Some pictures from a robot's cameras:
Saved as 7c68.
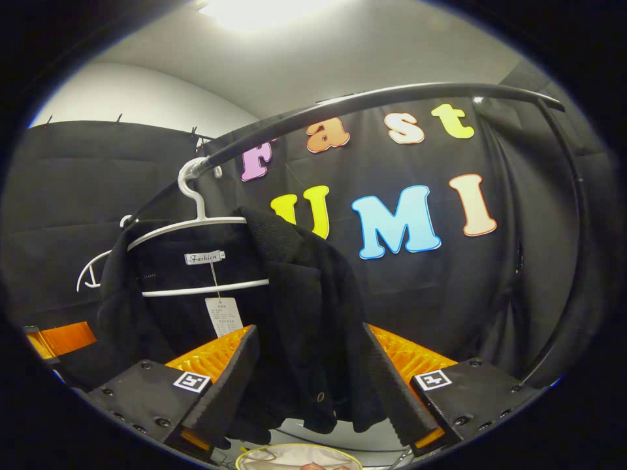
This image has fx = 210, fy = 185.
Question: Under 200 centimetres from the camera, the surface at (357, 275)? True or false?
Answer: True.

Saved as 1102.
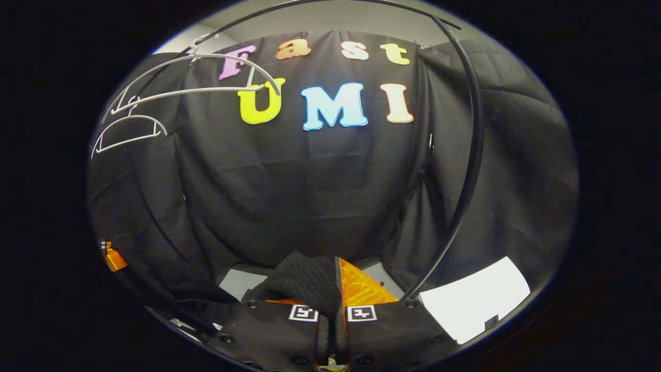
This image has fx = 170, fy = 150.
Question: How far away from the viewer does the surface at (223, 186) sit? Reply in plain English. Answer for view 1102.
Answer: 83.1 centimetres.

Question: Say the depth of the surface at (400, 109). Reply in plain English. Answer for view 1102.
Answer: Estimated at 81.0 centimetres.

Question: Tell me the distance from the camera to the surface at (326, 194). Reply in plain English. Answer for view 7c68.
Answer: Depth: 96.3 centimetres.

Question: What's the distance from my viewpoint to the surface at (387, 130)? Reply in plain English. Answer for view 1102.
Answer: The surface at (387, 130) sits about 84.7 centimetres away.

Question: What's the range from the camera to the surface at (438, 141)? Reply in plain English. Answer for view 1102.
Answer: Somewhere near 74.9 centimetres.

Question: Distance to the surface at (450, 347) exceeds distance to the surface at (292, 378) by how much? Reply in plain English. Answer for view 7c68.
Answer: About 45.0 centimetres further away.

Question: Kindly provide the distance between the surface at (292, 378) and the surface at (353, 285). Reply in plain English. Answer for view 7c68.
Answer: Approximately 18.2 centimetres.

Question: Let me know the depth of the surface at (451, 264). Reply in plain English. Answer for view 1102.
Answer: About 65.8 centimetres.

